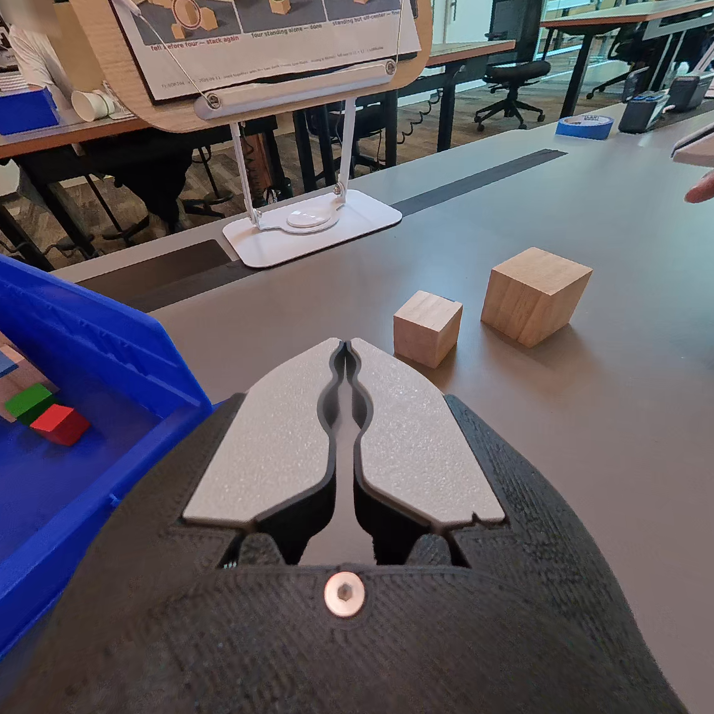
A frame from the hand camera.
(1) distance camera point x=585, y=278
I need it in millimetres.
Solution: Around 255 millimetres.
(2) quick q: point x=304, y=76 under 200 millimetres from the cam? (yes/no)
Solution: No.
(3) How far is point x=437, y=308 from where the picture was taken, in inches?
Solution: Around 10.2 inches.
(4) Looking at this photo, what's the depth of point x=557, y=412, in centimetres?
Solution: Around 22.9 centimetres.
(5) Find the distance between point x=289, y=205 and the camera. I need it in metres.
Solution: Around 0.533 metres.
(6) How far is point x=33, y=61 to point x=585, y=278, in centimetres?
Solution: Around 198.8 centimetres.
